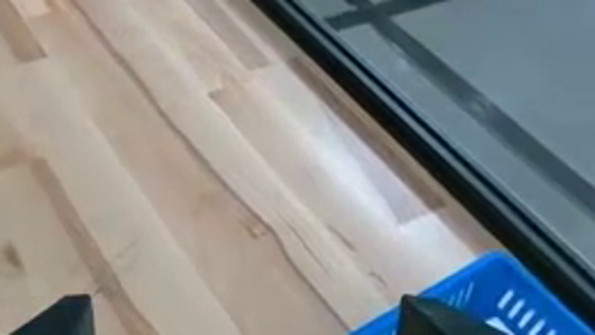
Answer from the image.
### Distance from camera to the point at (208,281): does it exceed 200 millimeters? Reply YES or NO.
YES

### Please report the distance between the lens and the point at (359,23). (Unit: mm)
about 2165 millimeters

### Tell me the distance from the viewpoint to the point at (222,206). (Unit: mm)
about 462 millimeters

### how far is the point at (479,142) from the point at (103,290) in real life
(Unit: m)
about 1.604 meters

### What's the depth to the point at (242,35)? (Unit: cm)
about 59.2 centimeters

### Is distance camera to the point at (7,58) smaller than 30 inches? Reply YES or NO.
YES

